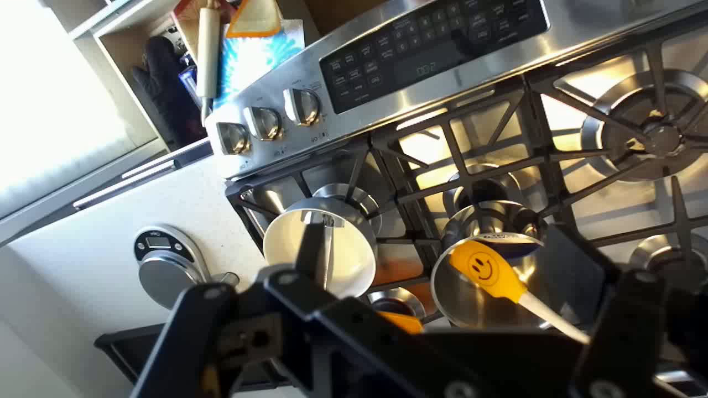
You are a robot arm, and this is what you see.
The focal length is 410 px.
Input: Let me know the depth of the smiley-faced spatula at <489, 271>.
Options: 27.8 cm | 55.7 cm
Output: 55.7 cm
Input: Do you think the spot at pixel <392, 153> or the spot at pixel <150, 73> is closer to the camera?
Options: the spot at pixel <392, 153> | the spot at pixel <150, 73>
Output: the spot at pixel <392, 153>
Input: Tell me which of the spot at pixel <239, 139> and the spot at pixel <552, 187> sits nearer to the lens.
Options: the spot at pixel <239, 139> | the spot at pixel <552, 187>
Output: the spot at pixel <552, 187>
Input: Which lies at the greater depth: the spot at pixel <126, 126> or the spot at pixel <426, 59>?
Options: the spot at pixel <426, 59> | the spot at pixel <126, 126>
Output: the spot at pixel <126, 126>
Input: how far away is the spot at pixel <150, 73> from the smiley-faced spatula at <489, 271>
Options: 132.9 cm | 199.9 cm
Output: 132.9 cm
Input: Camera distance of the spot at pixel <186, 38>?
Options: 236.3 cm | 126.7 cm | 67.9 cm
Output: 126.7 cm
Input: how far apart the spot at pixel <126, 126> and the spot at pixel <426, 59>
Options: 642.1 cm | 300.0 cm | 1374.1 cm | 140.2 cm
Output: 140.2 cm
